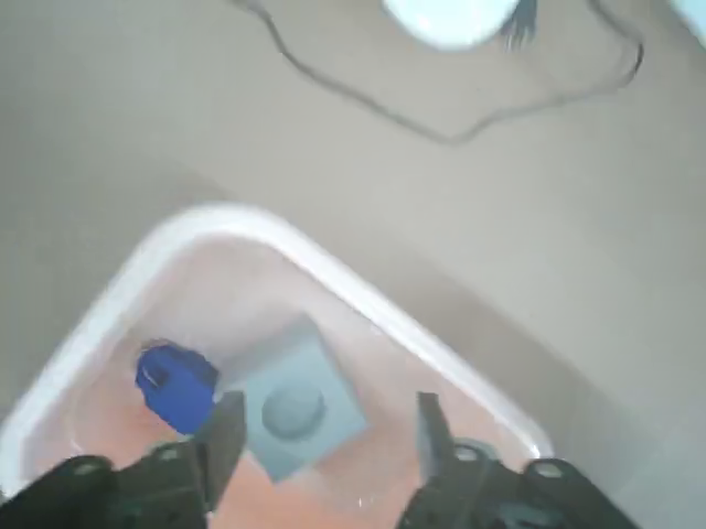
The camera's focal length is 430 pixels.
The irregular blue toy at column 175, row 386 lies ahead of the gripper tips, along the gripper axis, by 7.0 inches.
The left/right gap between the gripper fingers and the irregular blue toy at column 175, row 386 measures 5.5 inches to the left.
